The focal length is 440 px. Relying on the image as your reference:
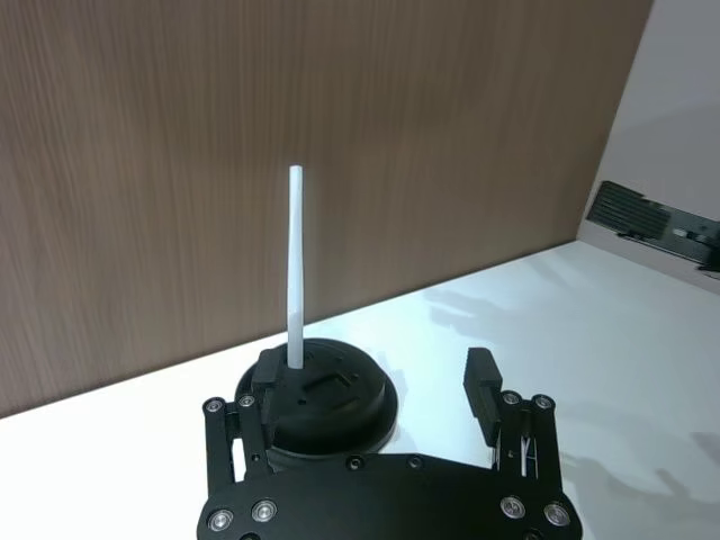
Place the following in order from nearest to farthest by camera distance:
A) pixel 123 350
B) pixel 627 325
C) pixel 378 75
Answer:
pixel 123 350 < pixel 378 75 < pixel 627 325

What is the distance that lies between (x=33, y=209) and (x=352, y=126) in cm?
25.5

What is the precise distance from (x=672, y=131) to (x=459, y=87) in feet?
1.23

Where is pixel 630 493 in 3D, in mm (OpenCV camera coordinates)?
(197, 161, 319)

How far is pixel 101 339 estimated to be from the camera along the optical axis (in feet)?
1.15

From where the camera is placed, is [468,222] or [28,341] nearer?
[28,341]

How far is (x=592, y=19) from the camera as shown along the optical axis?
0.54 meters

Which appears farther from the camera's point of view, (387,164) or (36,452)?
(387,164)

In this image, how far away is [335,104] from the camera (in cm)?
38.3

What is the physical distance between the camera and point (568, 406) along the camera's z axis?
0.39m

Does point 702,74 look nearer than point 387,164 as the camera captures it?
No

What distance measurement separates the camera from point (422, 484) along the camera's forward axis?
109mm

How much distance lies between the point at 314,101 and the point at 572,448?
351 mm

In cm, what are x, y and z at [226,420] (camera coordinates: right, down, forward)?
(-4.3, 4.8, 14.4)

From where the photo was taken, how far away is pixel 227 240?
1.247ft

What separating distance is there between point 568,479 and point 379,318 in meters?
0.24

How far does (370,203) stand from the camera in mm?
457

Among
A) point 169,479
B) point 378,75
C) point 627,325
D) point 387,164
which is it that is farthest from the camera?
point 627,325

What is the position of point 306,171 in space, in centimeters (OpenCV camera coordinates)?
(-4.7, -9.0, 39.6)

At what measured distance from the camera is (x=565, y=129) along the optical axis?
0.61m

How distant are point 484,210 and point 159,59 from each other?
1.383 feet

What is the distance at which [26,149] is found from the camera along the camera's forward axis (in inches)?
10.59

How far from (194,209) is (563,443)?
348 mm
